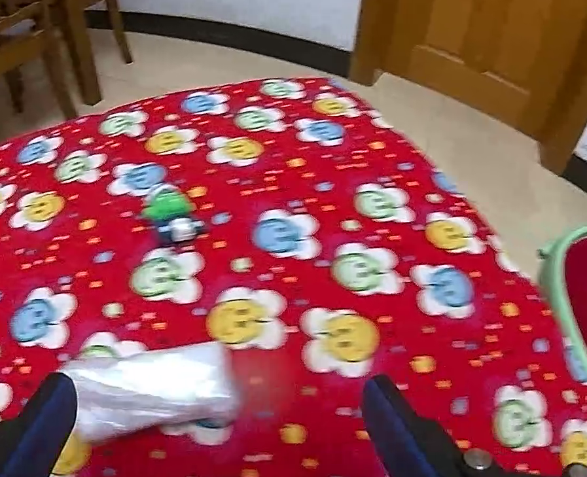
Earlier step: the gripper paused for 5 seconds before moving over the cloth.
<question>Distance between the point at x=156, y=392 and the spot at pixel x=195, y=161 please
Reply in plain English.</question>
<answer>Around 17.6 cm, point to point.</answer>
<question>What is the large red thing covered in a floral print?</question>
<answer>It is a patterned cloth covering the surface.</answer>
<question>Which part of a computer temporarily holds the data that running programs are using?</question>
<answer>Random-access memory, or RAM, temporarily holds that data.</answer>
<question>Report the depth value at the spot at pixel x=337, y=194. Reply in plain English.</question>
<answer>Around 26.5 cm.</answer>
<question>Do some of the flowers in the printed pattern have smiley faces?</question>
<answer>Yes, some of the printed flowers have smiley faces.</answer>
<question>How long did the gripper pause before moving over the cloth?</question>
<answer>The gripper paused for 5 seconds.</answer>
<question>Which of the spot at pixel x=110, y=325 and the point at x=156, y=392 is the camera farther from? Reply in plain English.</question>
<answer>The spot at pixel x=110, y=325 is the farther one.</answer>
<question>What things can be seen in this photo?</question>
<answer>There is a red flowery cloth, a shiny silvery-white item, a small green, white and dark object, a green-rimmed container, wooden furniture and dark gripper fingers.</answer>
